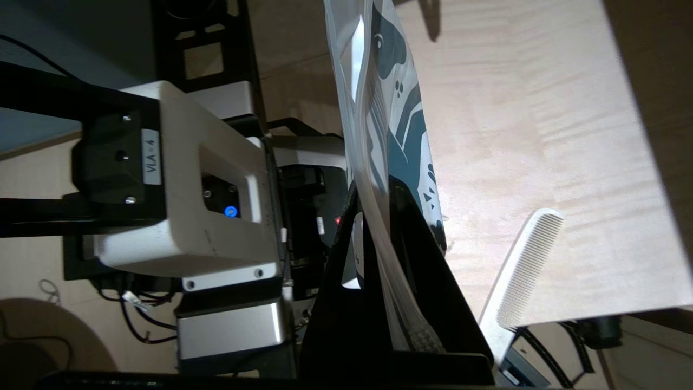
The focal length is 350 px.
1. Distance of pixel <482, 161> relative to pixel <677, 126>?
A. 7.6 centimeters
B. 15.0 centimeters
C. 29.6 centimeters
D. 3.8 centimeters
B. 15.0 centimeters
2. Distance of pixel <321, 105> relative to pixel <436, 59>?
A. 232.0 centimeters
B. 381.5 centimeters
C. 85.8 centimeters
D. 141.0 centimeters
C. 85.8 centimeters
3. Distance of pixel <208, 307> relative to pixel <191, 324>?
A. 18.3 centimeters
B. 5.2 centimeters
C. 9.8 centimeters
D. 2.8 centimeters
D. 2.8 centimeters
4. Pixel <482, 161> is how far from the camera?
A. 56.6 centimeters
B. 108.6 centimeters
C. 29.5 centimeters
C. 29.5 centimeters
